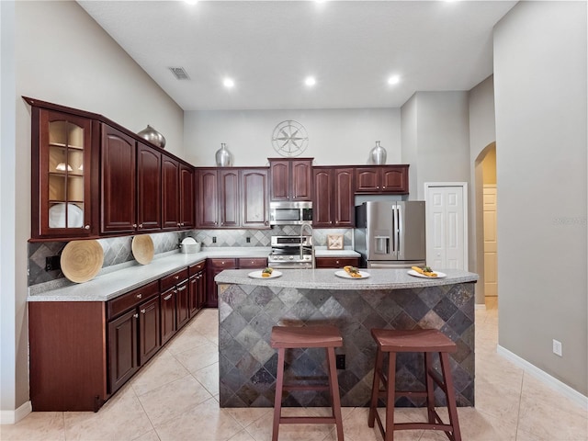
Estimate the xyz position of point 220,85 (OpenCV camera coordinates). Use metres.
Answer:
(-1.13, -2.07, 3.96)

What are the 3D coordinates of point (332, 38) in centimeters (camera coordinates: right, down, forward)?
(43, -207, 292)

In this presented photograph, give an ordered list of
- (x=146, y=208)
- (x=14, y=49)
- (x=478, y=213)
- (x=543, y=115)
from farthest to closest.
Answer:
(x=478, y=213) > (x=146, y=208) > (x=543, y=115) > (x=14, y=49)

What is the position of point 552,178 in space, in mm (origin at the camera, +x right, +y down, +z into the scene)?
(2267, -366, 2252)

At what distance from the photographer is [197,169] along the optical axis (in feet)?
15.0

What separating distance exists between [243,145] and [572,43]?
4.29 meters

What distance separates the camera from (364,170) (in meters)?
4.55

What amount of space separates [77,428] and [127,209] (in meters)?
1.81

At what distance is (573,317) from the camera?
2.11 meters

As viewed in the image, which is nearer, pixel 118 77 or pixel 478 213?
pixel 118 77

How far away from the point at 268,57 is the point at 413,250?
3.37m

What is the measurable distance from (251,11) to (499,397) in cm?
417

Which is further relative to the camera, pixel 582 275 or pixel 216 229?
pixel 216 229

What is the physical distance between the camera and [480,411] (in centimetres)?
199

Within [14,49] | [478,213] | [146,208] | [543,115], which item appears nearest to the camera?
[14,49]

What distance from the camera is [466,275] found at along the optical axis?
1984 millimetres

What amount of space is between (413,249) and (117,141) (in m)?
3.99

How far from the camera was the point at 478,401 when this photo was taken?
6.88 ft

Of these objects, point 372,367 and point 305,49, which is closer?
point 372,367

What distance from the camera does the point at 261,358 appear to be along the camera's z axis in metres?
2.05

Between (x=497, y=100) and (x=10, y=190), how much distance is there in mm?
4568

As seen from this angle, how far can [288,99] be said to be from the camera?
445 cm

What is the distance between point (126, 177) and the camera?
263 centimetres
